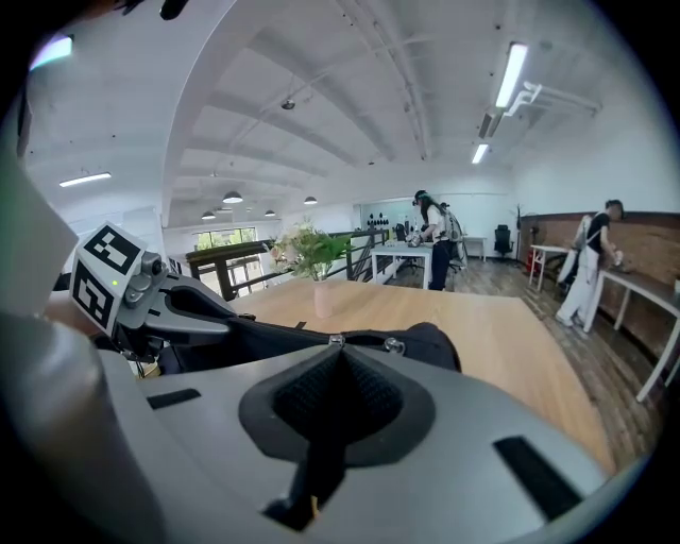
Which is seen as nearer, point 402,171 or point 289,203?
point 402,171

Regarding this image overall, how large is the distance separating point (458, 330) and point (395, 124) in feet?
14.668

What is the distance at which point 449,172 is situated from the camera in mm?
4065

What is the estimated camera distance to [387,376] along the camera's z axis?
7.1 centimetres

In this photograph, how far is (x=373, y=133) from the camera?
3347mm

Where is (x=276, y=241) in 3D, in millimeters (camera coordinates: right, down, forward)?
(-181, -78, 428)

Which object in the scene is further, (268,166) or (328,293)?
(268,166)

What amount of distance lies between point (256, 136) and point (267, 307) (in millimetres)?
4317

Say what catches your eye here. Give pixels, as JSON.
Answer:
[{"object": "bag", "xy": [413, 344]}]

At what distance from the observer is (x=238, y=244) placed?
829 mm

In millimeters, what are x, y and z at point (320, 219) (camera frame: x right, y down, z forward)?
(-795, -1903, 5901)

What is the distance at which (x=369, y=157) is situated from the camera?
15.257 ft

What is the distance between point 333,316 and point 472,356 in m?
0.410

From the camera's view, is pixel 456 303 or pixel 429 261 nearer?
pixel 456 303

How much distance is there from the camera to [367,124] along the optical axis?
9.893ft

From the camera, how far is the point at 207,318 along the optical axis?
0.479 feet

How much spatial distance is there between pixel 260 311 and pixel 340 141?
15.861 ft

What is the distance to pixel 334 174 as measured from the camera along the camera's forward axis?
5546mm
